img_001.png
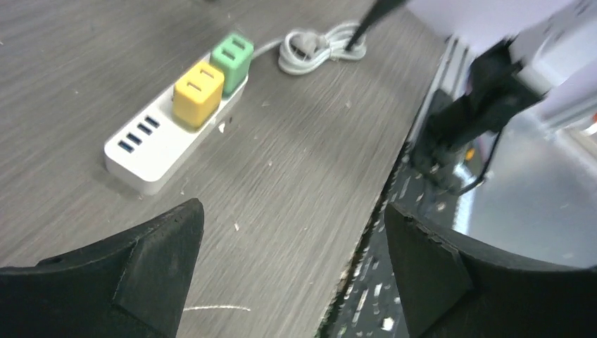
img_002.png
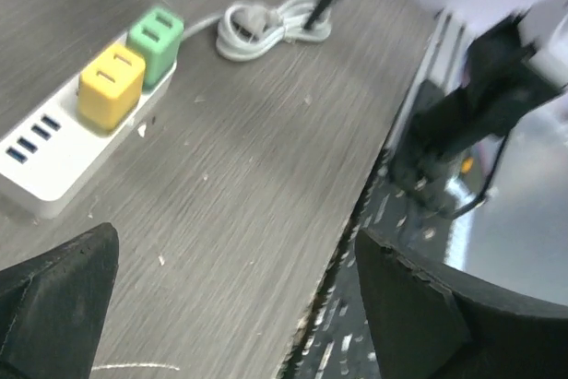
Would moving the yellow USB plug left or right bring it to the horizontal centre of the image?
right

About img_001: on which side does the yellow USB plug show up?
left

